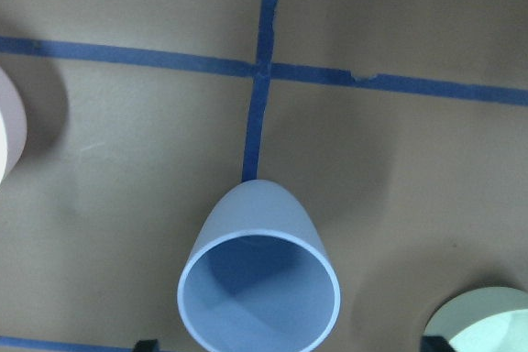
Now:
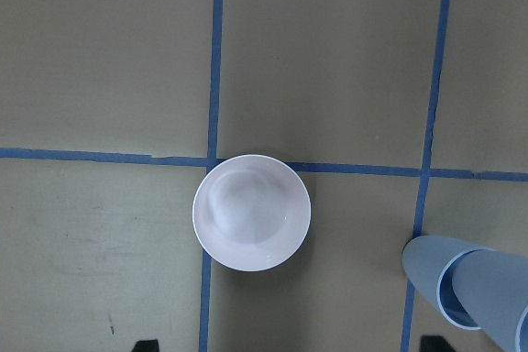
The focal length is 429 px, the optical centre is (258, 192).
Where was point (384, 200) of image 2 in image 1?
[189, 115]
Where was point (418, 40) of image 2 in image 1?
out of view
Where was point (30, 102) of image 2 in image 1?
out of view
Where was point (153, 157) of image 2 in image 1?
out of view
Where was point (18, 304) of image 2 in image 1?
out of view
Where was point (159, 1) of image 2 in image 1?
out of view
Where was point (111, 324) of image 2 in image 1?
out of view
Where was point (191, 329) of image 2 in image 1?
out of view
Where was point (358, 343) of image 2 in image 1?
[164, 324]
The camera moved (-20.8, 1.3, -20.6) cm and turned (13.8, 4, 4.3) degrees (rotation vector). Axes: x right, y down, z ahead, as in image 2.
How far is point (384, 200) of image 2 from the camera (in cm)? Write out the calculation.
Match in image 1: (189, 115)
Lens distortion: small
Without the rotation = (189, 115) rotated by (-13.8, -4, -4.3) degrees = (157, 225)
Shift in x = 157 - 384 = -227 px
Pixels from centre = 157 - 258 = -101 px
Depth = (focal length * move right - pixels from centre * move ahead) / shift = (429 * (-20.8) - (-101) * (-20.6)) / (-227) = (-8923.2 - 2080.6) / (-227) = -11003.8 / (-227) = 48.5 cm
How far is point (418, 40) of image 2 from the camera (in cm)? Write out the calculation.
Match in image 1: out of view, so can't triangulate
Estimated depth: about 45.5 cm
